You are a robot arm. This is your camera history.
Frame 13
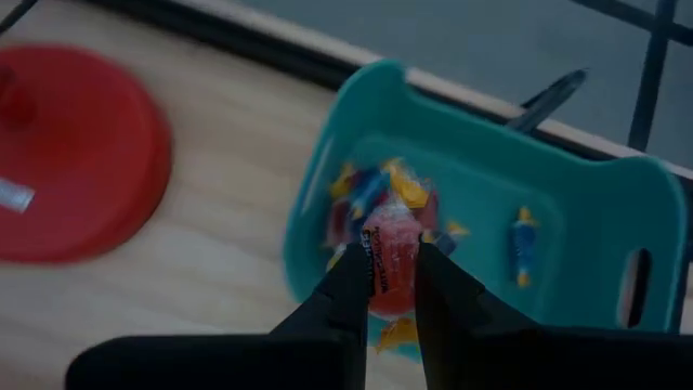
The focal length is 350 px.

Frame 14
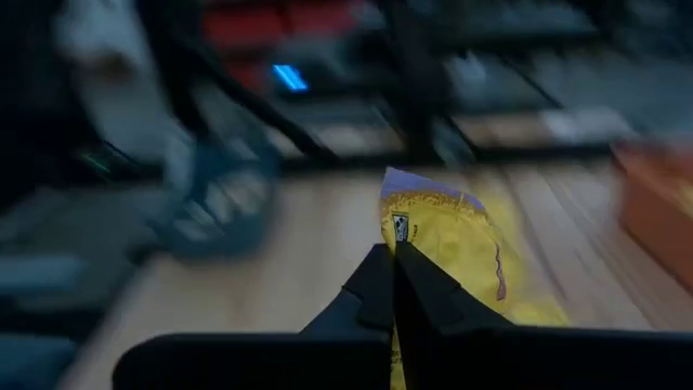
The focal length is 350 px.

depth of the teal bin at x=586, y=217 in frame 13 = 9.7 in.
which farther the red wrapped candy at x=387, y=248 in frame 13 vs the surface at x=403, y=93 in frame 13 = The surface at x=403, y=93 in frame 13.
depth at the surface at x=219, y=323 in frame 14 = 14.3 in.
